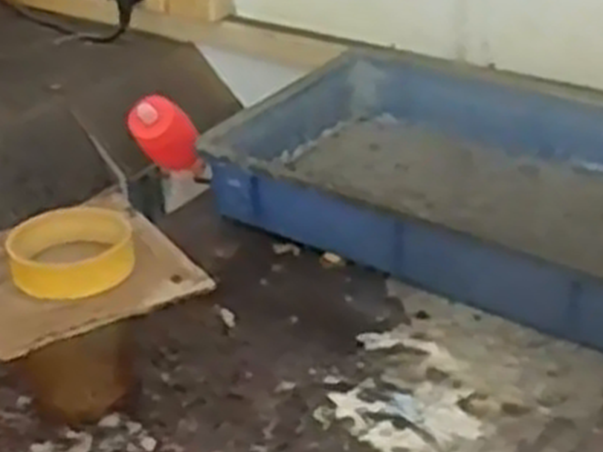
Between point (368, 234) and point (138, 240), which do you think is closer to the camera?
point (138, 240)

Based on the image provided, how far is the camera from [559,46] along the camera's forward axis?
113.8 centimetres

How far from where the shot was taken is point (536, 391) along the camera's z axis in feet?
2.60

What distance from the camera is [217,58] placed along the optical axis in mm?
1435

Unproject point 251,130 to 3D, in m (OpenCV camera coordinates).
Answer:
(-0.049, -0.092, 1.029)

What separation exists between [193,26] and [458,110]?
427 mm

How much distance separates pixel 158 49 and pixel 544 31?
0.55 metres

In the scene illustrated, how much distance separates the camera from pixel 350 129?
1.16 meters

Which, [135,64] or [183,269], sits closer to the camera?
[183,269]

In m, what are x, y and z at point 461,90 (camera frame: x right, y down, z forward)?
(0.167, -0.142, 1.137)

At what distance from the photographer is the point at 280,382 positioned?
807mm

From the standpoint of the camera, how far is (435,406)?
0.78m

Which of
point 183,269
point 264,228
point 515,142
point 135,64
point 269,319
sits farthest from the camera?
point 135,64

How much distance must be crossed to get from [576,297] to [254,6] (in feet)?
2.32

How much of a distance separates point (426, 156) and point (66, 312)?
544 mm

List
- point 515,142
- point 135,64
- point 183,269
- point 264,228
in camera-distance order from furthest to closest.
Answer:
point 135,64
point 515,142
point 264,228
point 183,269

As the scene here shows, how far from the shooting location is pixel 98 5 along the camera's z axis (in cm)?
153.6

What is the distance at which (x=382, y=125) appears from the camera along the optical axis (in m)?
1.18

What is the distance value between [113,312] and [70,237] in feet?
0.33

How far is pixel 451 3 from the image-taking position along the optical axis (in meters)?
1.19

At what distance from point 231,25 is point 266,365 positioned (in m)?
0.68

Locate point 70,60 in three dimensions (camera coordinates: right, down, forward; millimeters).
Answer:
(-313, -226, 1421)

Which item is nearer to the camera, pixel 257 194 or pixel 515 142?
pixel 257 194
